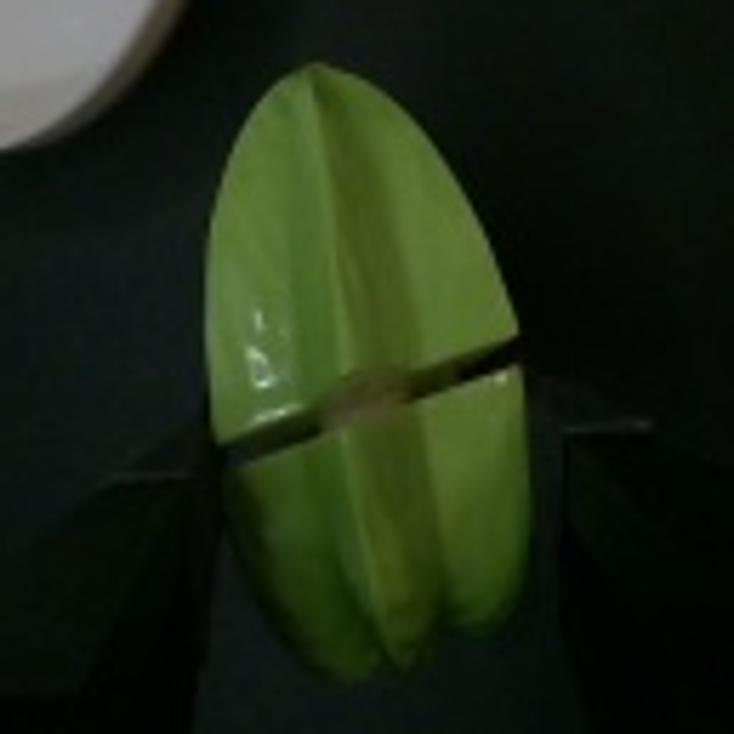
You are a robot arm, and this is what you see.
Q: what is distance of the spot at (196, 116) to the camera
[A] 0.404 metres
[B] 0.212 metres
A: [B]
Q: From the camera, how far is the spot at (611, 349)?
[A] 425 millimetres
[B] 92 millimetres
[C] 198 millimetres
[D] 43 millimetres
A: [C]
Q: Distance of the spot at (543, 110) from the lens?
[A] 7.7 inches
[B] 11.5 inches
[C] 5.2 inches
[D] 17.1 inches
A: [A]
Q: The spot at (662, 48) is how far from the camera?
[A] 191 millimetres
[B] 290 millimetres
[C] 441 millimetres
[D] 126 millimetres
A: [A]
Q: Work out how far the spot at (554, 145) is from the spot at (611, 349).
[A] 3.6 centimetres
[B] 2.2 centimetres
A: [A]
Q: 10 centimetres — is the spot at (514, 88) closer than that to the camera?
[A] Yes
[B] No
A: [B]
